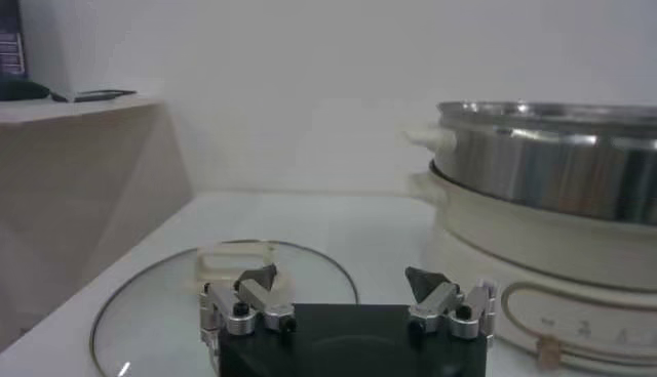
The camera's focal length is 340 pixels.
[INFO] the cover located at 164,306-to-pixel 505,84 depth gap (centimetres): 27.5
[INFO] d(the cover located at 164,306, pixel 402,287) (centimetres): 28.9
[INFO] pixel 303,72 camera depth (centimetres): 68.7
